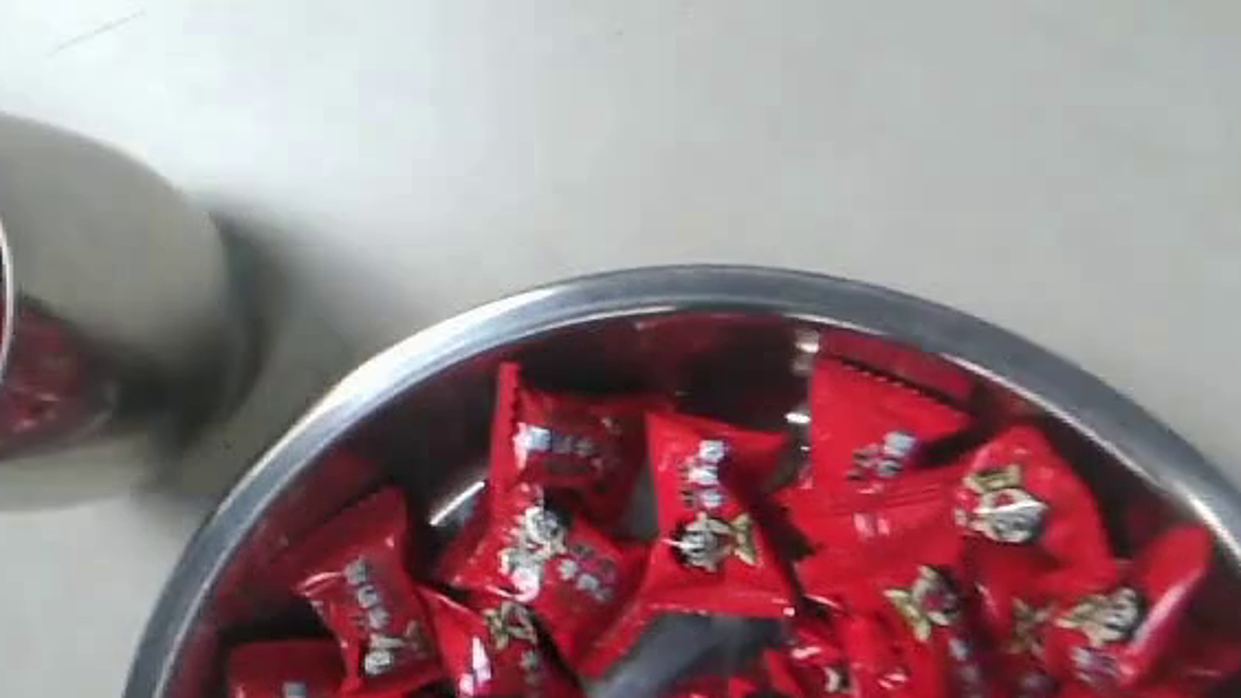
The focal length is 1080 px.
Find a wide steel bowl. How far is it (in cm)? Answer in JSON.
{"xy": [408, 419], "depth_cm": 19.9}
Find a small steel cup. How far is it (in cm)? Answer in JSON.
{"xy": [91, 340], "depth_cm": 17.7}
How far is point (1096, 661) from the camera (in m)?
0.18
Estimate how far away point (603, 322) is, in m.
0.18
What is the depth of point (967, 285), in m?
0.21
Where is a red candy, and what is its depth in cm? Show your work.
Position in the image: (348, 566)
Edge pixels: (336, 516), (406, 690)
Apparent span = sqrt((406 - 336)^2 + (690 - 516)^2) = 188 px
Physical span: about 3.8 cm
Depth = focal length * physical span / apparent span = 1080 * 3.8 / 188 = 21.8 cm
